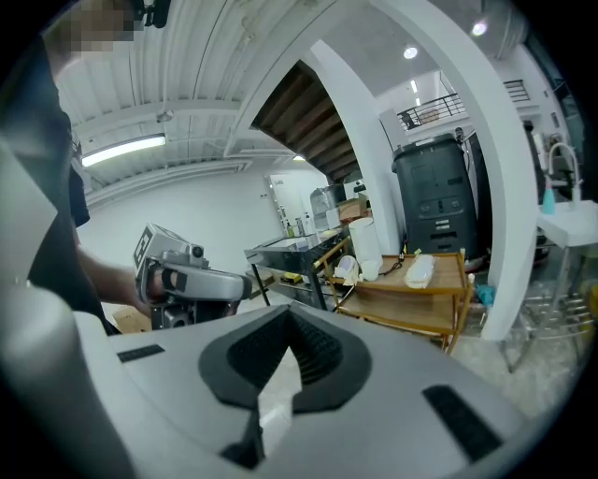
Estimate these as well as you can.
### Roughly how far is pixel x=258, y=257 from pixel x=218, y=165 in the actual scene in m?
2.39

### distance camera pixel x=230, y=166
In m, please.
2.74

### How distant is pixel x=229, y=202 from pixel x=320, y=165 in m?
2.15

### Order pixel x=320, y=165 and pixel x=345, y=144 by distance to the camera: which is closest?
pixel x=345, y=144

### How far does the camera sit from pixel x=229, y=202 in m?
3.01

### Out of pixel x=264, y=133 and pixel x=258, y=257, which one is the farther away?
pixel x=264, y=133

